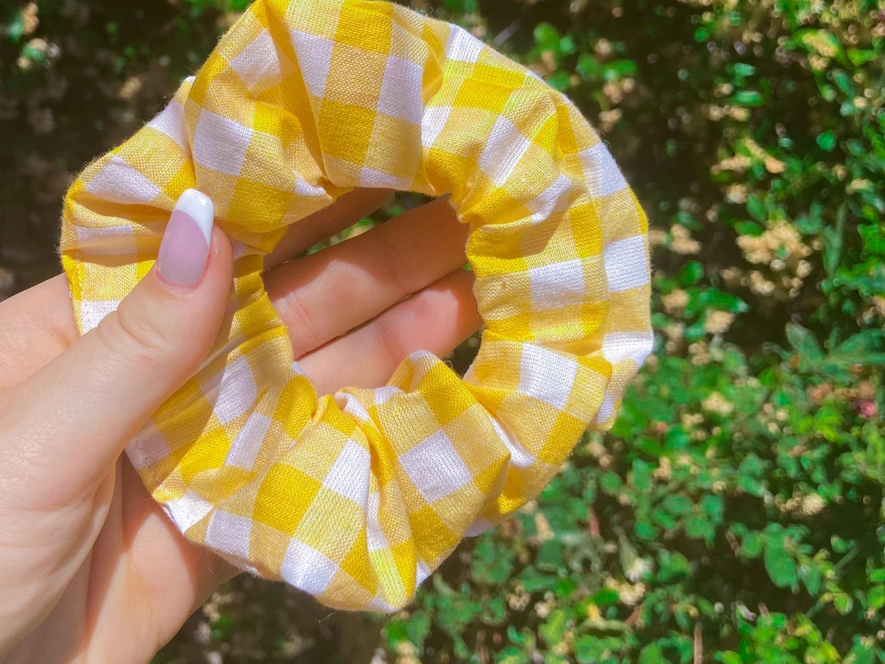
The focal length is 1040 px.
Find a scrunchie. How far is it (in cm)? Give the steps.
Location: (428, 420)
Endpoints: (367, 1), (376, 608)
Apparent span = sqrt((376 - 367)**2 + (608 - 1)**2) = 607 px
Actual span ~ 11.0 cm
Depth = focal length * actual span / apparent span = 1040 * 11.0 / 607 = 18.8 cm
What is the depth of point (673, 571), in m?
0.248
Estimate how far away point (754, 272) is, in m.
0.264
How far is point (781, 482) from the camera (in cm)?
24.7
